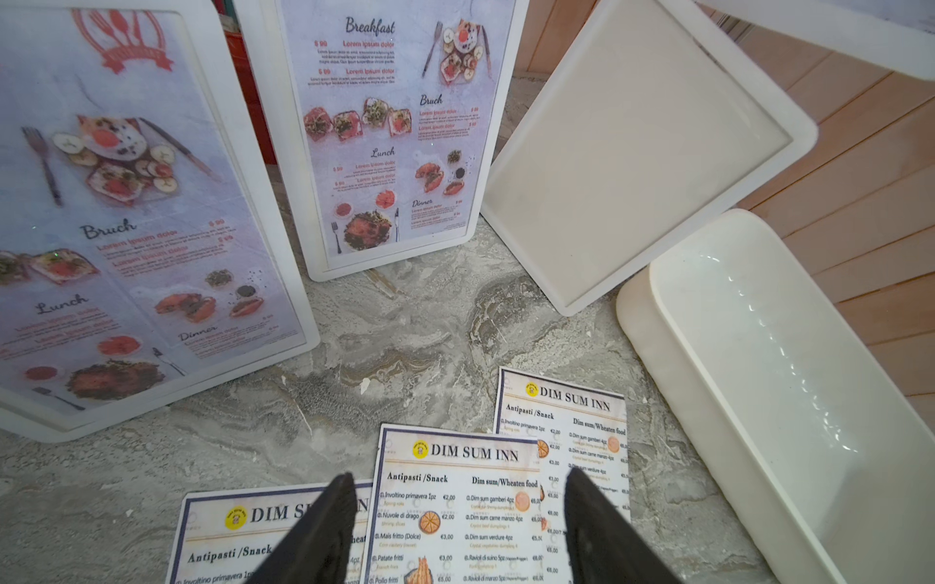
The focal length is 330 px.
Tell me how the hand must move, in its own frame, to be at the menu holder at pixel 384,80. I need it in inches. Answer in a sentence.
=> Relative to the jaws and in their own frame, the menu holder at pixel 384,80 is 1.8 inches left, 4.3 inches up and 6.8 inches forward.
